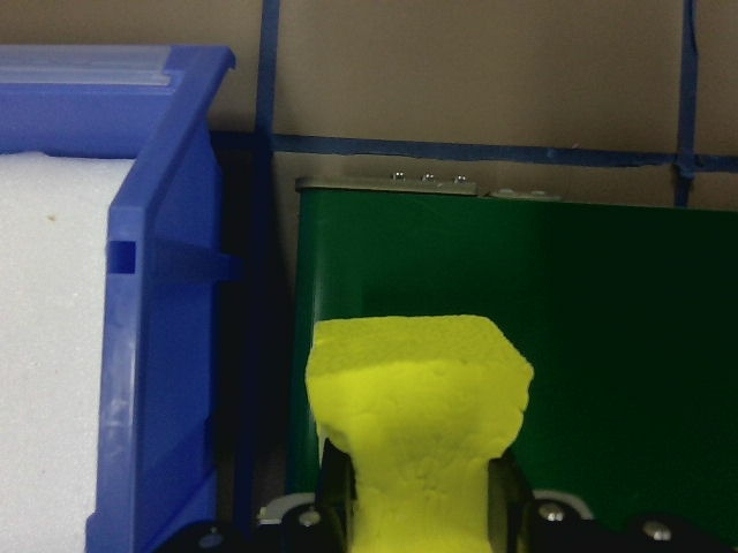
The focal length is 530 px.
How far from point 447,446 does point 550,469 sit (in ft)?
0.373

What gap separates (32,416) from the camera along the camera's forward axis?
0.874ft

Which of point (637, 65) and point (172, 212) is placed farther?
point (637, 65)

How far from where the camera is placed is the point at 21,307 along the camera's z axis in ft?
0.879

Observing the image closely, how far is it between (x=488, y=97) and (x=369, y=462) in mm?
233

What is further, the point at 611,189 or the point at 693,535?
the point at 611,189

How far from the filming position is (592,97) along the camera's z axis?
306 mm

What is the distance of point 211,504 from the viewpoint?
27.9 centimetres

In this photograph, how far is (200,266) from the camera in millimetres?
233

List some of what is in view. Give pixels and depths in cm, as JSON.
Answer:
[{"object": "block", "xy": [414, 425], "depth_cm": 14.2}]

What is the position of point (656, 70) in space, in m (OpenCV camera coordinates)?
(0.163, -0.119, 0.306)

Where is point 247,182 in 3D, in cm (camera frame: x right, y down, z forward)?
(-7.2, -5.4, 30.5)

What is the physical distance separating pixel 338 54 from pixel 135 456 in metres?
0.237

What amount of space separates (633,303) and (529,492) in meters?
0.138

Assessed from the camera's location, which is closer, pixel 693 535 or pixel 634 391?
pixel 693 535

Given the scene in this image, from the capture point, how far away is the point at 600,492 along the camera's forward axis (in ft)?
0.762

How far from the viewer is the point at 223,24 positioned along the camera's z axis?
12.09 inches

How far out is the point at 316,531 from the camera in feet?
0.363
